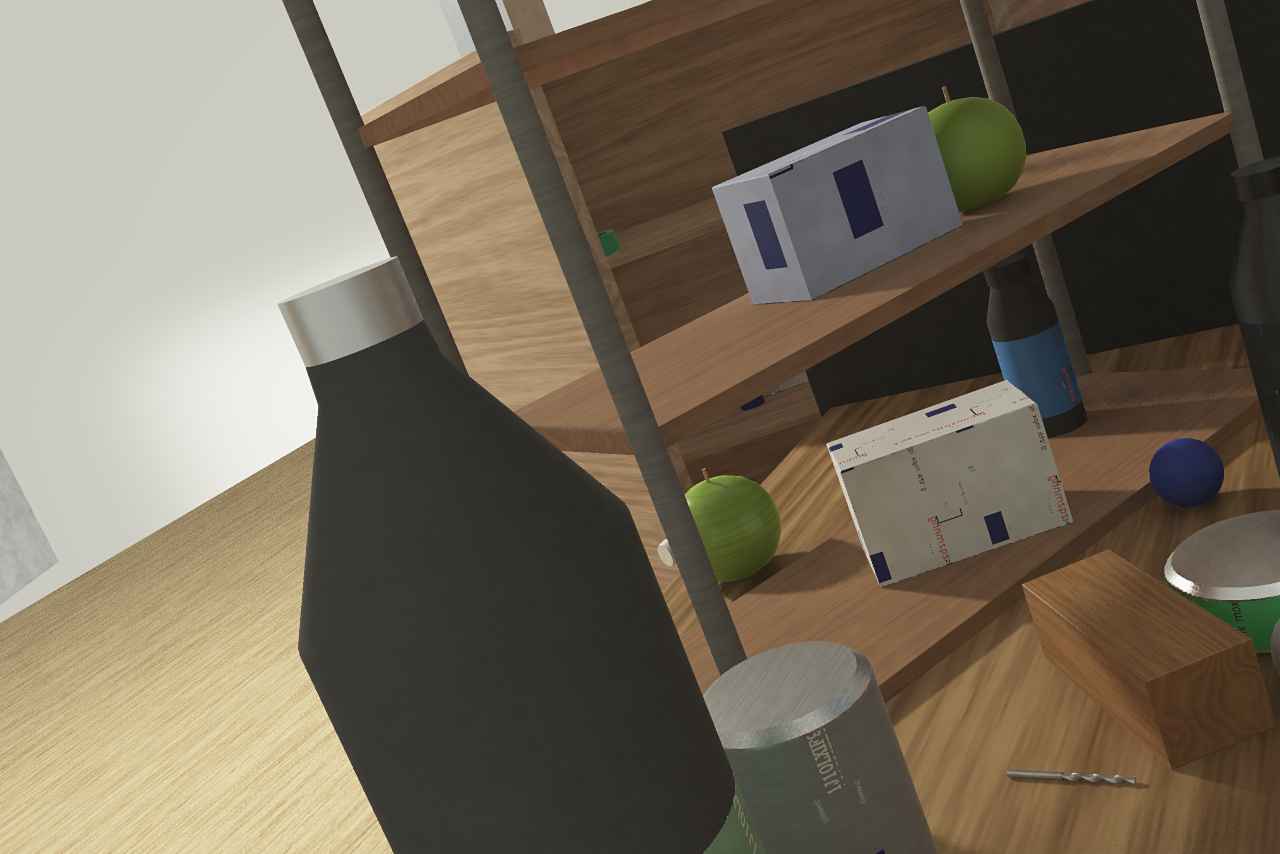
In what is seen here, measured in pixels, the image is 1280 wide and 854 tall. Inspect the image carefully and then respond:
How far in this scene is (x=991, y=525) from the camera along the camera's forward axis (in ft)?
2.48

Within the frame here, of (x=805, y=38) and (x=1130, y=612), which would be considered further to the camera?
(x=805, y=38)

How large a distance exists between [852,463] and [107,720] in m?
2.94

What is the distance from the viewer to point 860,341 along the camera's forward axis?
116.6cm

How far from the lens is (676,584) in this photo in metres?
0.92

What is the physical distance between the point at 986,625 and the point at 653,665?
0.44 metres

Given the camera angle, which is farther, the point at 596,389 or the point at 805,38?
the point at 805,38

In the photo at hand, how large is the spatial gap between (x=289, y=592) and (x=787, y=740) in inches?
137.81

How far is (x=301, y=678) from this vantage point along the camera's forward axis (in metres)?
2.98

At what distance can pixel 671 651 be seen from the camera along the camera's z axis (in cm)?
31.4

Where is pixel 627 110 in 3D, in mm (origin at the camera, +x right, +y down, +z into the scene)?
(-17, -435, 1768)

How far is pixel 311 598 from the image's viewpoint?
30.0 centimetres

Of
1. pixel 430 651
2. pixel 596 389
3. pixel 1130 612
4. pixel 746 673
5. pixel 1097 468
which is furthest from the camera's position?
pixel 1097 468

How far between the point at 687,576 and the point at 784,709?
0.16 meters

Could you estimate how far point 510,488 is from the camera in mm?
293

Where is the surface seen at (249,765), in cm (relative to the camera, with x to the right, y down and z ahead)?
(-78.6, 68.1, 258.9)

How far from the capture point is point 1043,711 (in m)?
0.60
